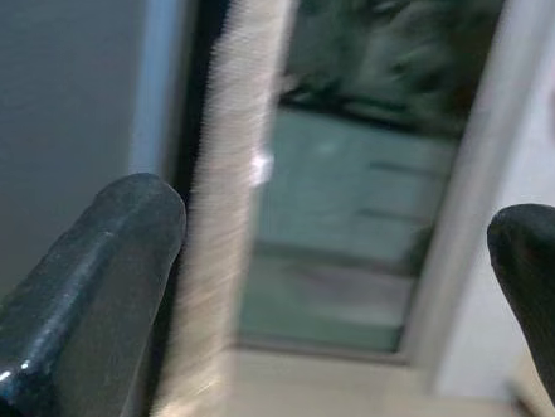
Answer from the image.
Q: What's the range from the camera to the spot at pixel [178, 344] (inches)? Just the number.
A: 8.0
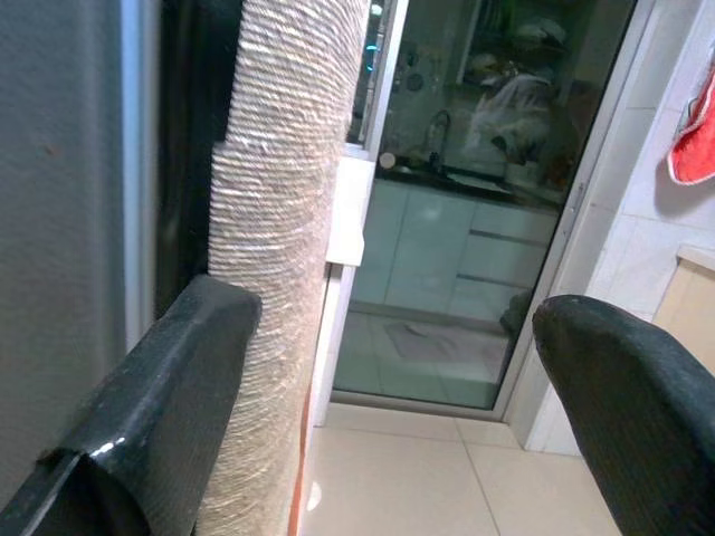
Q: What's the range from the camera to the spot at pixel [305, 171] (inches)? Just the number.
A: 4.3
